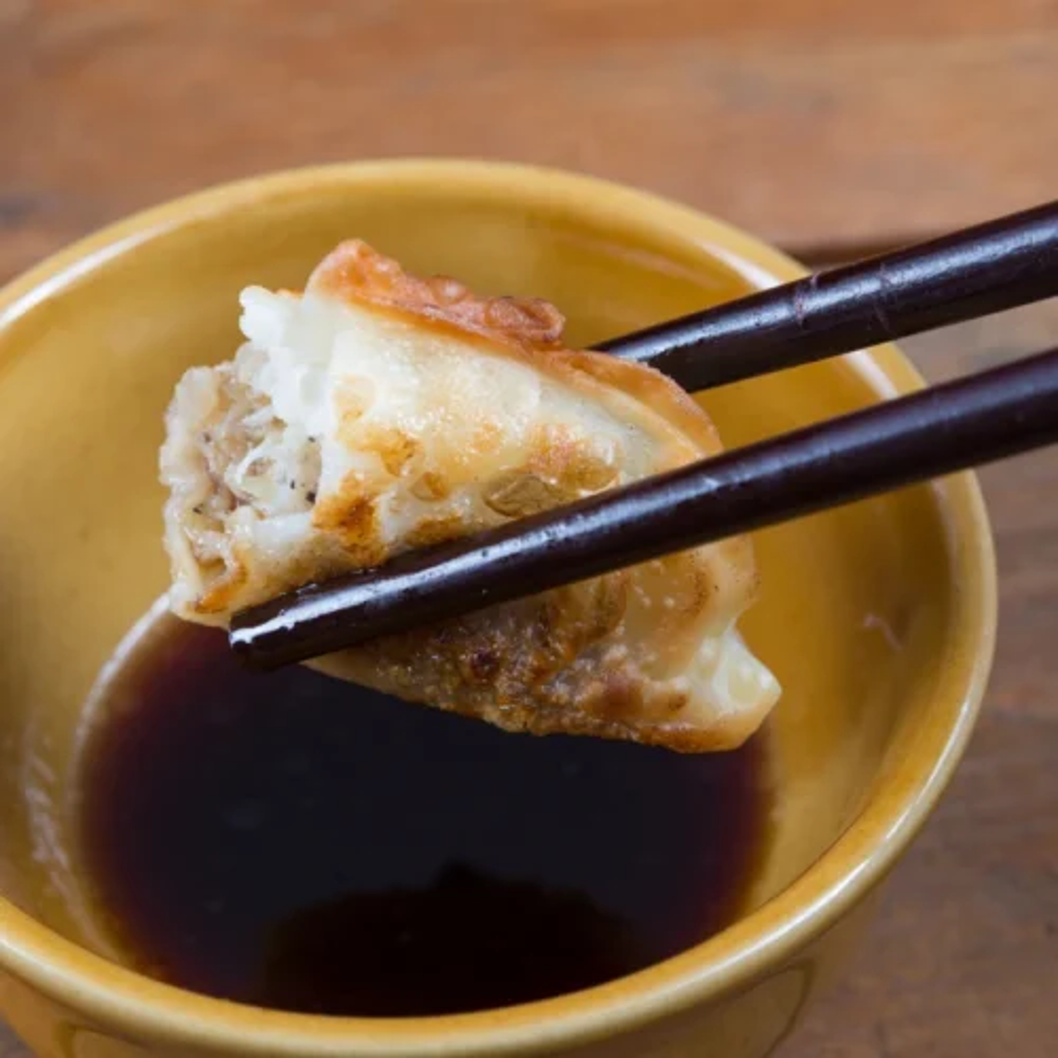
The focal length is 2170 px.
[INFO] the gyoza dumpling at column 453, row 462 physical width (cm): 3.7
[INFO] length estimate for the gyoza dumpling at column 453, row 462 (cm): 5.8
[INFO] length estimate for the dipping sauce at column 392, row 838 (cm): 7.0
